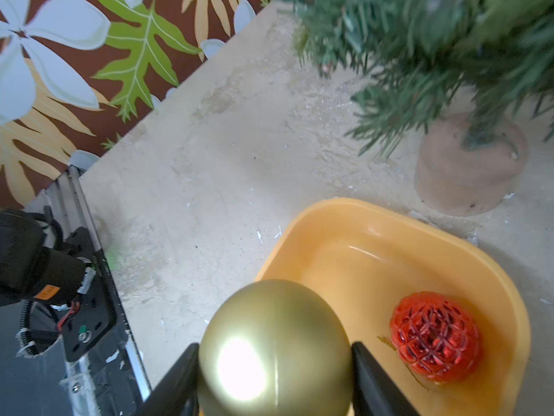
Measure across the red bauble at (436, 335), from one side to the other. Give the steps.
Actual size ≈ 5.1 cm
Edge pixels: (408, 364), (464, 309)
Size in pixels = √((464 - 408)² + (364 - 309)²) = 78 px
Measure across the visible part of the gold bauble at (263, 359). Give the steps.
Actual size ≈ 4.9 cm
Edge pixels: (199, 359), (351, 359)
Size in pixels = 351 - 199 = 152 px
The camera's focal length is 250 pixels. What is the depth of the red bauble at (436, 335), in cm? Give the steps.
Distance from the camera = focal length × actual size / size in pixels = 250 × 5.1 / 78 = 16.3 cm
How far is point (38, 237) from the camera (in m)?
0.295
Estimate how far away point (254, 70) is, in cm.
46.8
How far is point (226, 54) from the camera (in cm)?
53.4
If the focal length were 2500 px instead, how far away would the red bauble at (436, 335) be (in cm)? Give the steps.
Distance from the camera = focal length × actual size / size in pixels = 2500 × 5.1 / 78 = 163.5 cm
